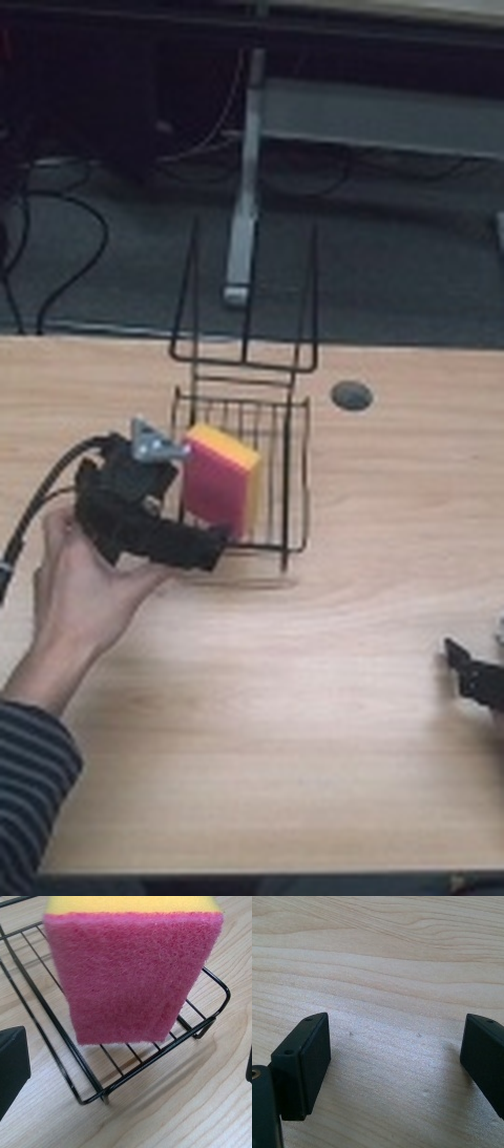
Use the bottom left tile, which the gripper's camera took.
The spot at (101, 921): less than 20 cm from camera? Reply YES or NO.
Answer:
YES.
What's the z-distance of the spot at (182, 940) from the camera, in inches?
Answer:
3.7 in.
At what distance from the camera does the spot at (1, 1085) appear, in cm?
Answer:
7.0 cm.
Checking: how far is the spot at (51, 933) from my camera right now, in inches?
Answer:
3.3 in.
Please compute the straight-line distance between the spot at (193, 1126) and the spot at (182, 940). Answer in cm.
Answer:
15.3 cm.
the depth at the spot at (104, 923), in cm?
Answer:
8.4 cm.
